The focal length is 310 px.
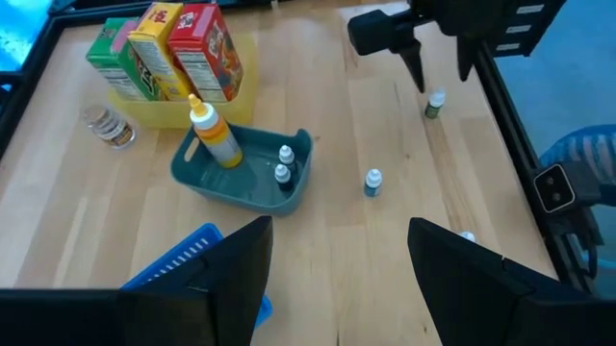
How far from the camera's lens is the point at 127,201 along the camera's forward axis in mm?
409

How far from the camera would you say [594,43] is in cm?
149.3

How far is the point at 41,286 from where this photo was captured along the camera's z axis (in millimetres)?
366

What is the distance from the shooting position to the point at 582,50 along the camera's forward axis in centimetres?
148.0

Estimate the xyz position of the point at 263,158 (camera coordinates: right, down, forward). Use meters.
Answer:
(-0.064, -0.024, 0.416)

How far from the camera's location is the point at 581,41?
1.506 metres

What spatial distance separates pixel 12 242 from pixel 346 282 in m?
0.427

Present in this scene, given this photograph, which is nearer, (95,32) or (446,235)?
(446,235)

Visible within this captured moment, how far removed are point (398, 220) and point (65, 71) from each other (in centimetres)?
60.7

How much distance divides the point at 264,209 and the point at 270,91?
21.3cm

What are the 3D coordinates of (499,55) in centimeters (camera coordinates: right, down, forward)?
(40.8, -26.3, 66.9)

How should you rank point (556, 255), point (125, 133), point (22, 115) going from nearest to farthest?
point (556, 255)
point (125, 133)
point (22, 115)

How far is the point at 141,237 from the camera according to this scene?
38.3cm

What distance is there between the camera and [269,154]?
41.4 cm

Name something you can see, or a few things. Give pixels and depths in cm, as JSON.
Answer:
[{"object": "yellow squeeze bottle", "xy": [214, 135], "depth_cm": 35.2}]

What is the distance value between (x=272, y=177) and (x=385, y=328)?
0.215 meters

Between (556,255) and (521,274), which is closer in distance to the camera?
(521,274)

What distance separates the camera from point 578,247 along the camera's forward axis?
32.9cm
